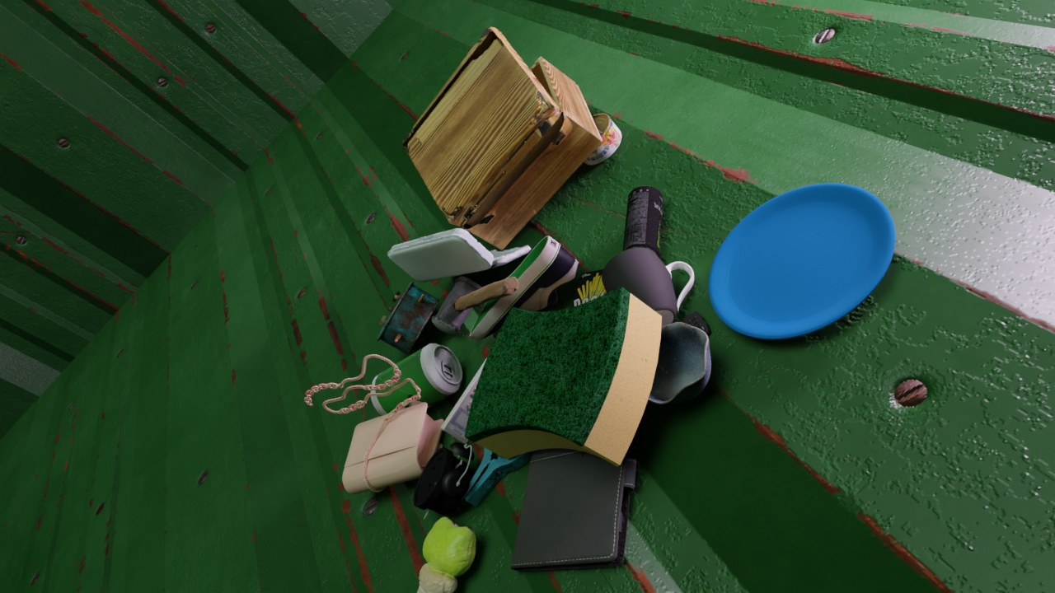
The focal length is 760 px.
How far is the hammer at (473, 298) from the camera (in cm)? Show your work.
Edge pixels: (439, 330), (513, 276)
True size parallel to the image plane ≈ 14.3 cm
Size in the image = √((513 − 439)² + (330 − 276)²) = 92 px
Distance = focal length × true size ÷ size in the image = 760 × 14.3 ÷ 92 = 118.1 cm
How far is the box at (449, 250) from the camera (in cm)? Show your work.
Edge pixels: (404, 271), (530, 247)
True size parallel to the image plane ≈ 22.2 cm
Size in the image = √((530 − 404)² + (271 − 247)²) = 128 px
Distance = focal length × true size ÷ size in the image = 760 × 22.2 ÷ 128 = 131.8 cm
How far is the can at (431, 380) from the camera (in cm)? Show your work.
Edge pixels: (374, 409), (459, 360)
True size parallel to the image plane ≈ 15.8 cm
Size in the image = √((459 − 374)² + (409 − 360)²) = 98 px
Distance = focal length × true size ÷ size in the image = 760 × 15.8 ÷ 98 = 122.5 cm
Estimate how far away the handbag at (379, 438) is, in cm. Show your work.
Edge pixels: (364, 356), (419, 477)
True size parallel to the image plane ≈ 20.1 cm
Size in the image = √((419 − 364)² + (477 − 356)²) = 133 px
Distance = focal length × true size ÷ size in the image = 760 × 20.1 ÷ 133 = 114.9 cm
